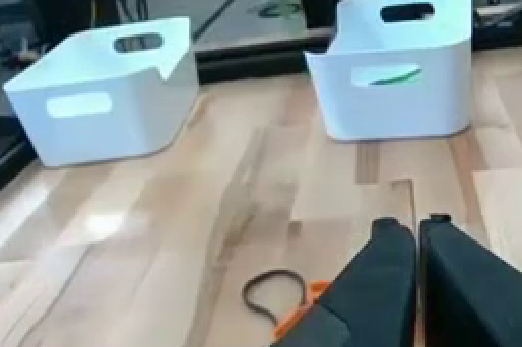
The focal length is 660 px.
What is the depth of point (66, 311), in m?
0.400
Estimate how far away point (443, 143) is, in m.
0.540
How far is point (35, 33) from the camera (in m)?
3.451
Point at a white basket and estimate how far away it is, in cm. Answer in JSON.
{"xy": [100, 98], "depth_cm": 56.9}
